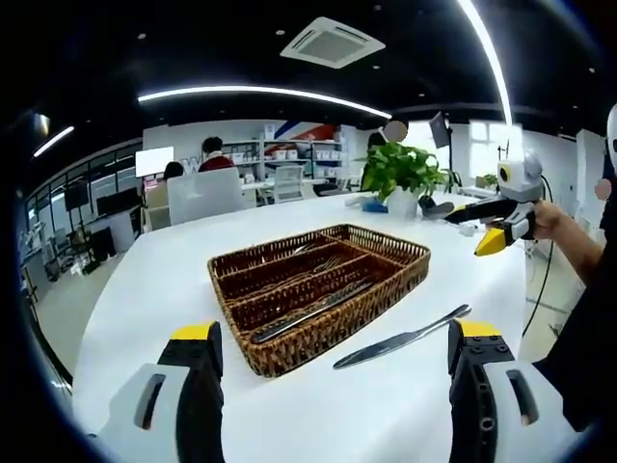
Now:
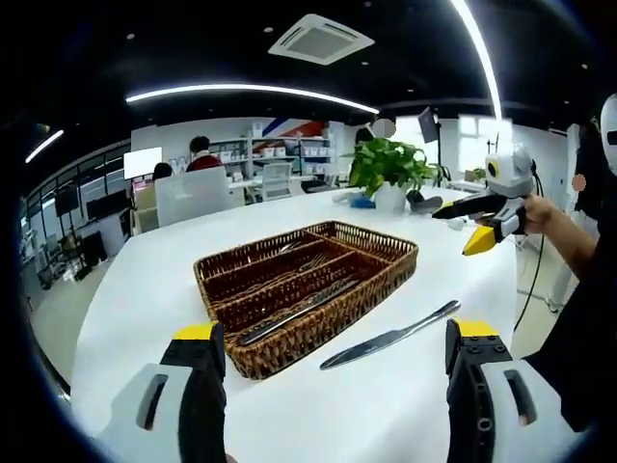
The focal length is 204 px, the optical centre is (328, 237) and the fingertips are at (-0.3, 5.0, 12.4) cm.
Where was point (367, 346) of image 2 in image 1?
[380, 347]
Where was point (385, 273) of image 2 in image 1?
[398, 276]
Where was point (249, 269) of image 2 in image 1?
[263, 269]
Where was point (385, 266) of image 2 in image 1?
[398, 269]
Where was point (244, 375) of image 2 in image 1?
[257, 373]
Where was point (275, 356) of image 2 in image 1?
[290, 354]
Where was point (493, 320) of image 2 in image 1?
[500, 324]
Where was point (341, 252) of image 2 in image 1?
[356, 254]
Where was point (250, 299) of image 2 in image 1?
[265, 298]
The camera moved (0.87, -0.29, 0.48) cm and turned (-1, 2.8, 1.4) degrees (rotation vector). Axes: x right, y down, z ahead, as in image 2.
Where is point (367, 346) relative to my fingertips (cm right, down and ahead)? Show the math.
In image 1: (380, 347)
Lens distortion: too large to triangulate
Estimated depth ≈ 21.1 cm
Right of the camera ≈ 4.6 cm
Down from the camera ≈ 12.8 cm
From the fingertips = (right, down, depth) - fingertips = (4.6, 12.8, 21.1) - (-0.3, 5.0, 12.4) = (4.9, 7.8, 8.7) cm
Is that point where the fingertips would close? no
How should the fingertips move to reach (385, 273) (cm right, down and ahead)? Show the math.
In image 1: (398, 276)
Lens distortion: small
With the camera's turn undone = (398, 276) rotated by (1, -2.8, -1.4) degrees = (388, 270)
Disparity in x = 388 - 385 = 3 px, too small to triangulate
Estimated depth ≈ 27.7 cm
Right of the camera ≈ 8.0 cm
Down from the camera ≈ 5.1 cm
From the fingertips = (right, down, depth) - fingertips = (8.0, 5.1, 27.7) - (-0.3, 5.0, 12.4) = (8.3, 0.1, 15.3) cm
Is that point where the fingertips would close? no
